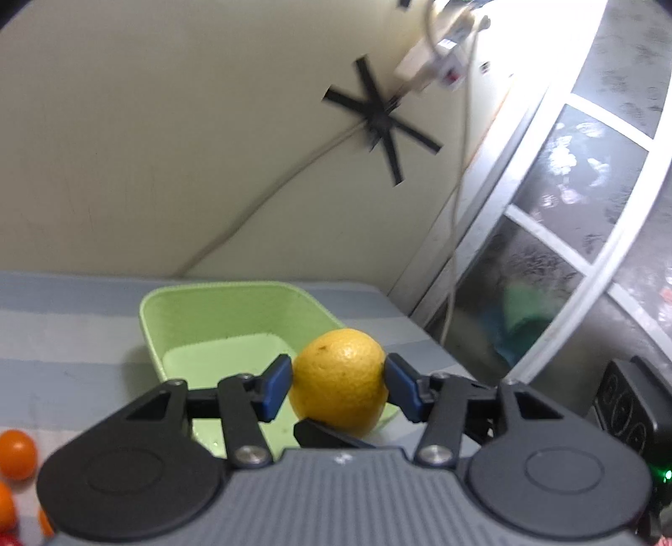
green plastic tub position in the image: <235, 319>
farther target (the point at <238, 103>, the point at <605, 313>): The point at <605, 313>.
